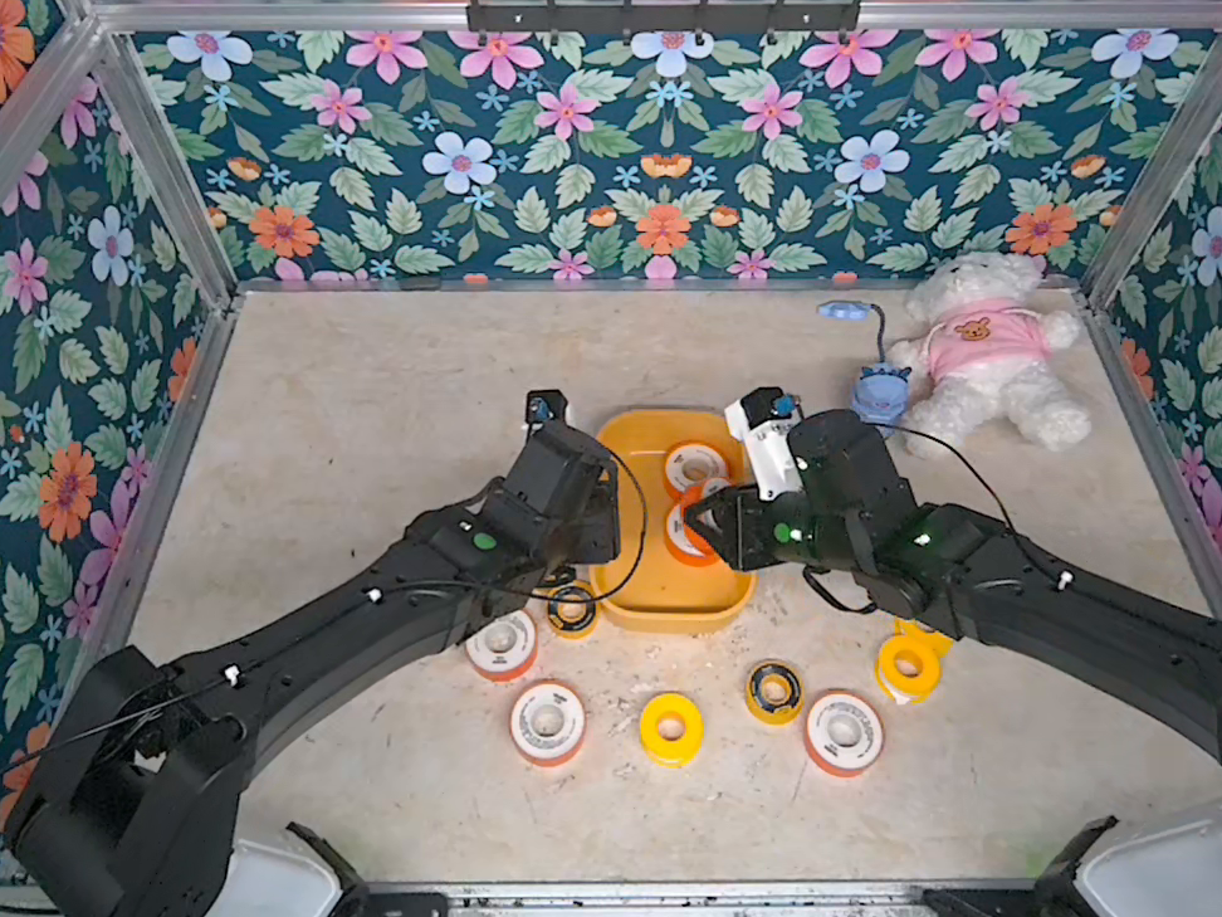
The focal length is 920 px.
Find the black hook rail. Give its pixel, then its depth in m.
(548, 15), 0.937 m
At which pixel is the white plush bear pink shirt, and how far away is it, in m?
(982, 345), 1.052 m
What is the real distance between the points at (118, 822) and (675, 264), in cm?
92.8
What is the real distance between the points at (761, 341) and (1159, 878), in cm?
71.4
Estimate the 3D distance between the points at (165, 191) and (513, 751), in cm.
77.1
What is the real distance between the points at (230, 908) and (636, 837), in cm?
37.8
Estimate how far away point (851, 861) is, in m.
0.797
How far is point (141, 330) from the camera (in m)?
1.094
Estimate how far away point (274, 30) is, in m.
0.987
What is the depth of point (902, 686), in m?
0.876
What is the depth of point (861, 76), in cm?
103.1
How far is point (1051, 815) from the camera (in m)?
0.822
